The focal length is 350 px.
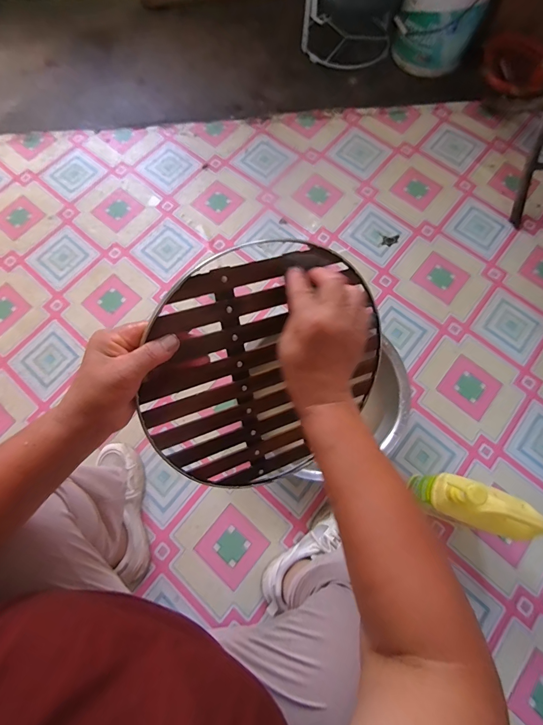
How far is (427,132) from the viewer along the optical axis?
106.3cm

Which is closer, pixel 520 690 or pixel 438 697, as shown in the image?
pixel 438 697

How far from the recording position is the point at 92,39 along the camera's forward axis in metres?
1.221

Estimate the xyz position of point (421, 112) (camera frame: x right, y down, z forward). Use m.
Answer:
(0.469, -0.780, 1.094)

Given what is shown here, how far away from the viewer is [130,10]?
1.266 meters

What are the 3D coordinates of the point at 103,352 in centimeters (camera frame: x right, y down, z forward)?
(-15.1, -0.9, 31.4)

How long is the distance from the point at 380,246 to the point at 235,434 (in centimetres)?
74.1

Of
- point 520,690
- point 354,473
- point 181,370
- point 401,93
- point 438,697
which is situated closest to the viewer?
point 438,697

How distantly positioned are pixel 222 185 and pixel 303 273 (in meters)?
0.795

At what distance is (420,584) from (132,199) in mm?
1093

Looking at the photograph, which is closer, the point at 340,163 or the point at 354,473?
the point at 354,473

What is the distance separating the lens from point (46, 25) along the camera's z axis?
1.257m

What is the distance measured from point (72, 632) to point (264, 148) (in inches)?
45.41

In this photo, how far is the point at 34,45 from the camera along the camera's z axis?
3.904 feet

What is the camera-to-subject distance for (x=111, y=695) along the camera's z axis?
229mm

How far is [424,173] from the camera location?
1013mm

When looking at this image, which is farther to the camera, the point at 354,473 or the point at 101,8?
the point at 101,8

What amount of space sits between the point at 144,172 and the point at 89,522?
95.9 cm

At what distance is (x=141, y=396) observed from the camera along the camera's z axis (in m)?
0.339

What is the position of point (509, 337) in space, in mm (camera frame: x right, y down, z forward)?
(578, -60, 851)

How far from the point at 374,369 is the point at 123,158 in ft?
3.415

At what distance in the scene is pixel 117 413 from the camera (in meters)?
0.317

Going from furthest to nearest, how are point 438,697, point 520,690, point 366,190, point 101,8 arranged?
1. point 101,8
2. point 366,190
3. point 520,690
4. point 438,697
